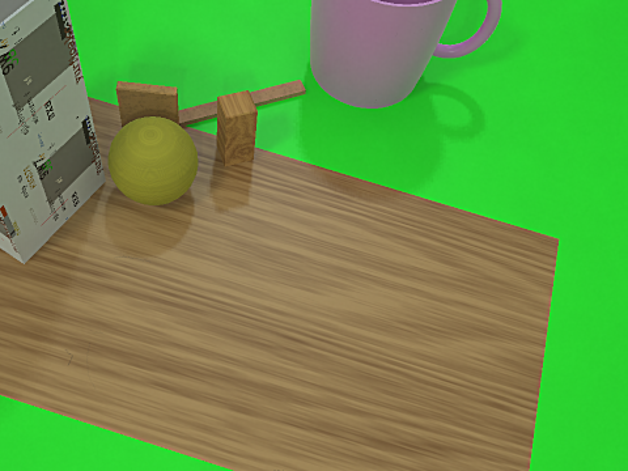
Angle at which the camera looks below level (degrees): 60
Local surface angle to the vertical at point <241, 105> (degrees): 90
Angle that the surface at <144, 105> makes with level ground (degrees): 90
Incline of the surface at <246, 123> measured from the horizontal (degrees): 90
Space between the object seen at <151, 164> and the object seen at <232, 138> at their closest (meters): 0.02
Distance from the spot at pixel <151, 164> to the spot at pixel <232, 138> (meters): 0.06
